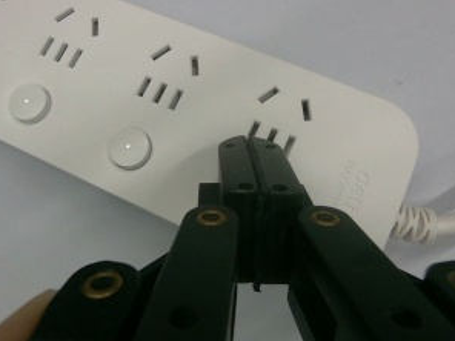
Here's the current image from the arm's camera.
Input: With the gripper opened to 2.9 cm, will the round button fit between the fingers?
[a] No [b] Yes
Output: b
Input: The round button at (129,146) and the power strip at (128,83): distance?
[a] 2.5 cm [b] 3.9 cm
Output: a
